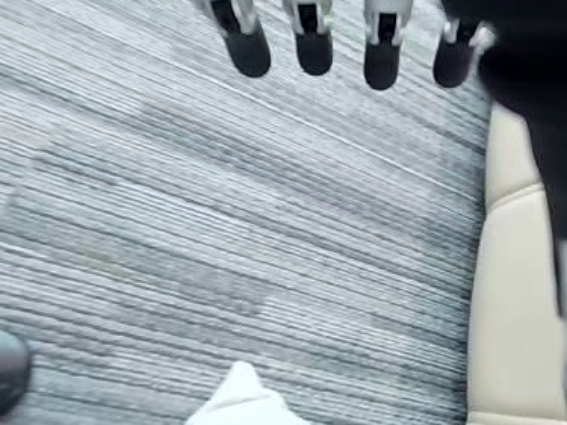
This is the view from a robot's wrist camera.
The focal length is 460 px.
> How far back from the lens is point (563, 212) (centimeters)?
6
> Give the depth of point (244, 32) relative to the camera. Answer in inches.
6
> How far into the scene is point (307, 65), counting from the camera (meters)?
0.20
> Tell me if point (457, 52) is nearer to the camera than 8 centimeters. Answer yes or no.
no
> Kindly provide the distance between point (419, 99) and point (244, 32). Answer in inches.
18
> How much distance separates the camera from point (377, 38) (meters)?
0.16
